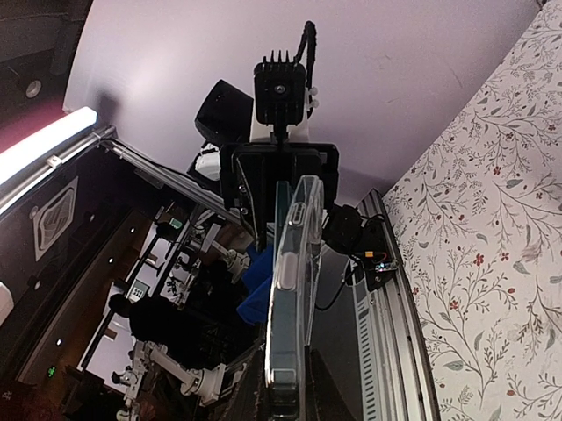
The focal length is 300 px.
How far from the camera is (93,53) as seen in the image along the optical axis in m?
0.627

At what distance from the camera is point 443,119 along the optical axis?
66.7cm

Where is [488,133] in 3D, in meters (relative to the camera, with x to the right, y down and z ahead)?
(0.397, -0.145, 0.471)

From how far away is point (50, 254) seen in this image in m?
3.306

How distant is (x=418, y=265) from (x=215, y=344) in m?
3.103

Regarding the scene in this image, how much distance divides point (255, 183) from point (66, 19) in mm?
2782

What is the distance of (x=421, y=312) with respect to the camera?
16.85 inches

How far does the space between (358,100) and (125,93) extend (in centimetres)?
61.1

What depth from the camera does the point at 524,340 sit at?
0.809 feet

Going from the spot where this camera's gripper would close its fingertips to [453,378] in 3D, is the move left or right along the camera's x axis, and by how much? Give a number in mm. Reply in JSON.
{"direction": "right", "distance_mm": 225}

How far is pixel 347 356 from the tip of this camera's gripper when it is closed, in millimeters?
503

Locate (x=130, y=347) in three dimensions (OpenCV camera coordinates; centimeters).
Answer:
(-169.0, 154.4, 279.0)

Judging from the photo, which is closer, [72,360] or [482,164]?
[482,164]

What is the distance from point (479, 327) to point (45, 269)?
473.6cm

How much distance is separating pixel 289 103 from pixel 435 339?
15.18 inches

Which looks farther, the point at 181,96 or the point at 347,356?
the point at 181,96

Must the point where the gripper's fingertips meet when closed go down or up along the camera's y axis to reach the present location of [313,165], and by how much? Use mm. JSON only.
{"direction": "up", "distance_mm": 86}

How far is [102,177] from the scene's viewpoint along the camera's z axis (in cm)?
400.9

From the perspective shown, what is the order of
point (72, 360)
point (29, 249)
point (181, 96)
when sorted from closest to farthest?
1. point (181, 96)
2. point (29, 249)
3. point (72, 360)

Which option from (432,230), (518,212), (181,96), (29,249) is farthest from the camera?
(29,249)

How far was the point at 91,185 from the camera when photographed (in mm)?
3814

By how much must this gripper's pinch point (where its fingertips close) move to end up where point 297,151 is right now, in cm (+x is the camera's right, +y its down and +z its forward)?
(1.0, -9.8, 14.3)

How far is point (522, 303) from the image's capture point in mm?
277

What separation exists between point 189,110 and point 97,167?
391.4 cm

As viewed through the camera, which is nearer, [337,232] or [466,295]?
[466,295]

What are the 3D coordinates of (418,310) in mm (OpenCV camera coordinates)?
(223, 167, 437)

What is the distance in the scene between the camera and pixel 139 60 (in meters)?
0.643
